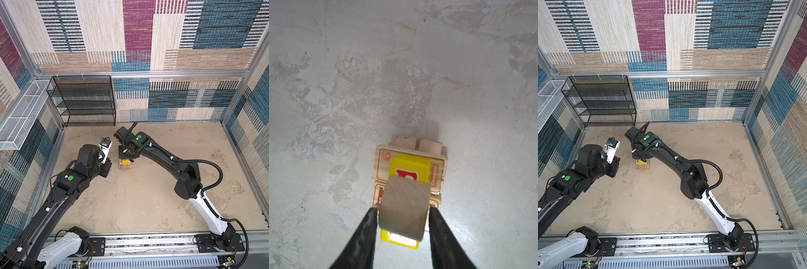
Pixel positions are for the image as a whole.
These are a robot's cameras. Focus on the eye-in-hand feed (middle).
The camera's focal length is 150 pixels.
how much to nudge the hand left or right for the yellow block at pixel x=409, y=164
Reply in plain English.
The horizontal offset in the image from the tool tip to the yellow block at pixel x=409, y=164 is 0.006 metres to the right.
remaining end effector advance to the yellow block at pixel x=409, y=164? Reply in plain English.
The approach-axis offset between the TCP and the yellow block at pixel x=409, y=164 is 0.027 metres.
